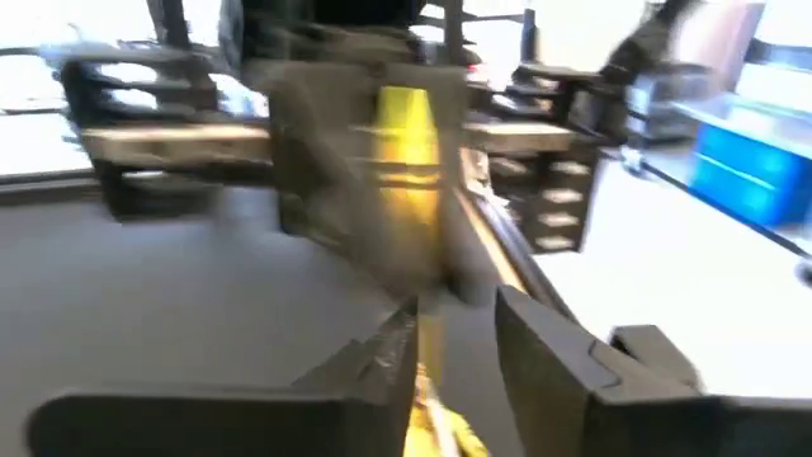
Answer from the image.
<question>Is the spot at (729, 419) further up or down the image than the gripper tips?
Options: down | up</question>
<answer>down</answer>
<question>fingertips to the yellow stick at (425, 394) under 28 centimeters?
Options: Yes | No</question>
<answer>Yes</answer>
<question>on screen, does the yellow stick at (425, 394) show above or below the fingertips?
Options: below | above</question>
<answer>below</answer>
